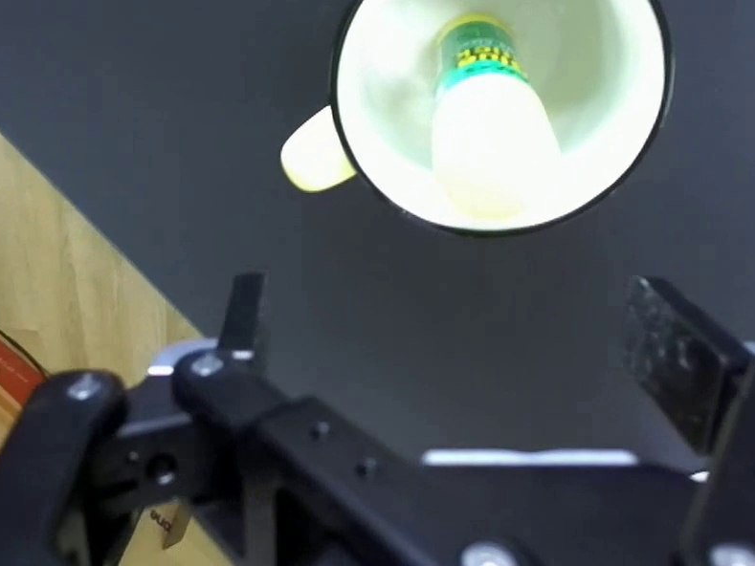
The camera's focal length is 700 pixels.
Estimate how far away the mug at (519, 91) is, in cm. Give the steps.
Real span ≈ 9.4 cm
Edge pixels: (348, 11), (644, 151)
Span in pixels = √((644 - 348)² + (151 - 11)²) = 327 px
Depth = focal length · real span / span in pixels = 700 · 9.4 / 327 = 20.1 cm
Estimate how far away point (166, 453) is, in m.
0.11
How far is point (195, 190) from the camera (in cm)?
32.3
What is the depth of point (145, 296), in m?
1.26
